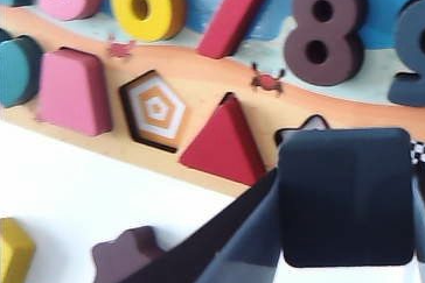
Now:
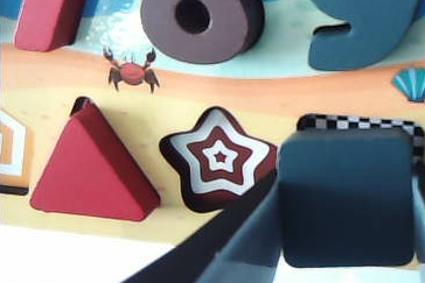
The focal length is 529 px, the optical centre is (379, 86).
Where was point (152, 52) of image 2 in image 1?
[283, 70]
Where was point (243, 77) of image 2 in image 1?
[341, 98]
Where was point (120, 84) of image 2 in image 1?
[258, 88]
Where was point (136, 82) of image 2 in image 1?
[268, 88]
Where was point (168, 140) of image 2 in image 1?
[281, 132]
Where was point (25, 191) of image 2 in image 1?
[174, 150]
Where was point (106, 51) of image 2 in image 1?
[253, 64]
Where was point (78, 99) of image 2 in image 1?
[227, 93]
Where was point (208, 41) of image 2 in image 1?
[323, 70]
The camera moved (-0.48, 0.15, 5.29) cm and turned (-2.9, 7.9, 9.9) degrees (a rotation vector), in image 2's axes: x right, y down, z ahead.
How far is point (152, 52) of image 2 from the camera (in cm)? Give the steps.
Match in image 1: (283, 70)
Lens distortion: small
Corrected for the turn = (283, 70) rotated by (2.9, -7.9, -9.9) degrees = (202, 66)
Disparity in x = 202 − 152 = 50 px
Pixels from centre = 202 − 379 = -177 px
Depth = (focal length × move right − pixels from centre × move ahead) ÷ disparity = (529 × (-0.48) − (-177) × 5.29) ÷ 50 = (-253.92 − (-936.33)) ÷ 50 = 682.41 ÷ 50 = 13.6 cm
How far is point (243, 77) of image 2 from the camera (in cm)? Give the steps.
Match in image 1: (341, 98)
Lens distortion: small
Corrected for the turn = (341, 98) rotated by (2.9, -7.9, -9.9) degrees = (267, 84)
Disparity in x = 267 − 243 = 24 px
Pixels from centre = 267 − 379 = -112 px
Depth = (focal length × move right − pixels from centre × move ahead) ÷ disparity = (529 × (-0.48) − (-112) × 5.29) ÷ 24 = (-253.92 − (-592.48)) ÷ 24 = 338.56 ÷ 24 = 14.1 cm
